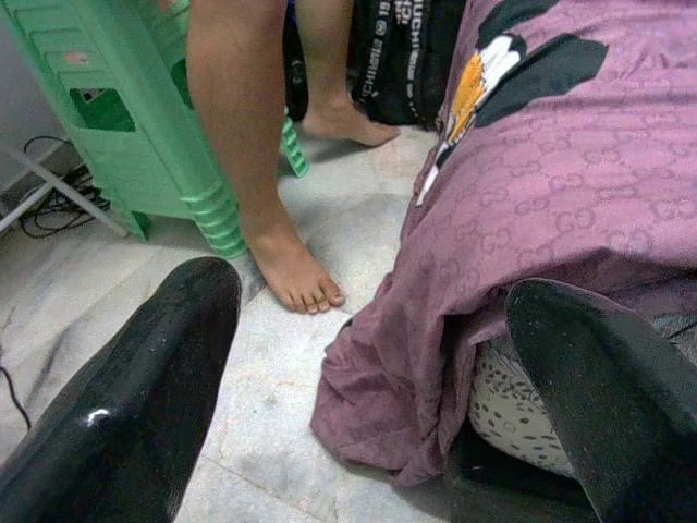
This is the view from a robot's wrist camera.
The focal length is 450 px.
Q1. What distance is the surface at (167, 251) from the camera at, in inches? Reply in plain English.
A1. The camera sees the surface at (167, 251) at a depth of 38.3 in.

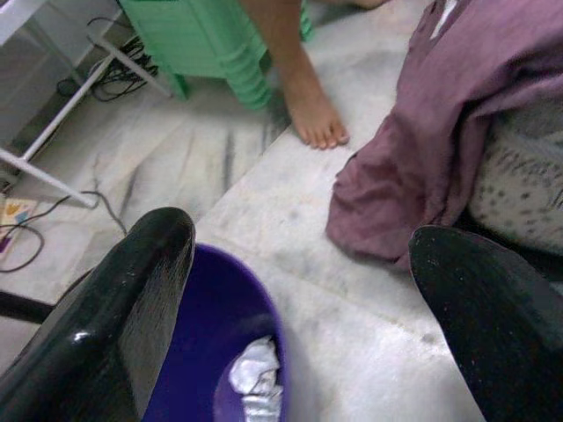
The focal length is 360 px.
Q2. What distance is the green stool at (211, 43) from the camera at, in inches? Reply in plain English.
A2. The camera sees the green stool at (211, 43) at a depth of 30.8 in.

